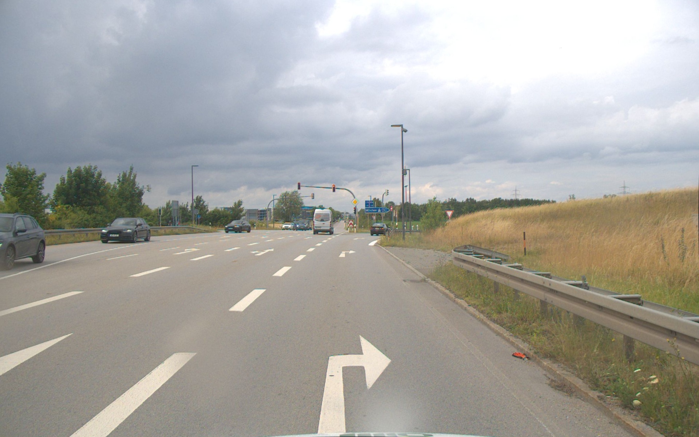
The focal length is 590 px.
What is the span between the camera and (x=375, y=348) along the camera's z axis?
7278mm

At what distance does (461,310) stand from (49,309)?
7127mm

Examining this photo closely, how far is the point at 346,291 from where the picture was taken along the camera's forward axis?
13289 mm

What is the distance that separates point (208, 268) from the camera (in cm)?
1872

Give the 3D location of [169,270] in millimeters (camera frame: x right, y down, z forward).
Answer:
(-5748, 1625, 18140)

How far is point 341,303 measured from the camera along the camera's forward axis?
11.2 m

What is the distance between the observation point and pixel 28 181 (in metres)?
40.8

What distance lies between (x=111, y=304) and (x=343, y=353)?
5.69 meters

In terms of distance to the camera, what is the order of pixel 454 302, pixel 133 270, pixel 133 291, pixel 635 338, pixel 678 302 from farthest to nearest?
pixel 133 270 > pixel 133 291 > pixel 454 302 > pixel 678 302 > pixel 635 338

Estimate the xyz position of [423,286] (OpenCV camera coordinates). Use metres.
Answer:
(1.70, 1.69, 14.57)

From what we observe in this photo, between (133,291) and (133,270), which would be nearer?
(133,291)

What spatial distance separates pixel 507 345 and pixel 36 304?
8355 mm

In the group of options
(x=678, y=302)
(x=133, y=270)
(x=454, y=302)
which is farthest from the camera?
(x=133, y=270)

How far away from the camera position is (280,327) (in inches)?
342

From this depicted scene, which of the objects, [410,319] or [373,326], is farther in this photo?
[410,319]

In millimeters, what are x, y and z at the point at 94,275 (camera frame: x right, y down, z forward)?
(-7269, 1603, 16385)

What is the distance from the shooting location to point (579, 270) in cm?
1433

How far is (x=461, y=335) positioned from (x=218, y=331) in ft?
11.1

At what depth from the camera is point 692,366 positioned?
14.3 ft

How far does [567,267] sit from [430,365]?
9970 mm

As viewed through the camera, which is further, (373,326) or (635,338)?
(373,326)

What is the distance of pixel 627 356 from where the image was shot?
20.0 feet

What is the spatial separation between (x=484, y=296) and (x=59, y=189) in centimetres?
4780
